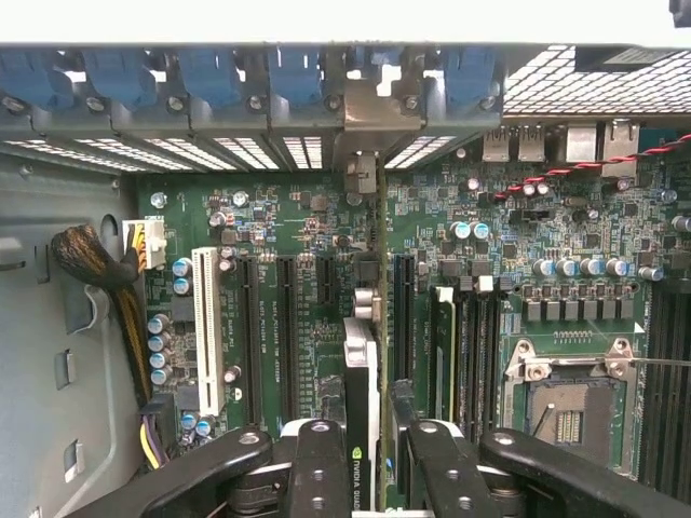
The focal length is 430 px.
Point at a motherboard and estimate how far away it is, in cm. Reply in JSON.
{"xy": [504, 302], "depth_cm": 23.0}
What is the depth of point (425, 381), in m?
0.233
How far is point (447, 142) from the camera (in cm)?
13.8
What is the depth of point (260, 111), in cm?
11.0
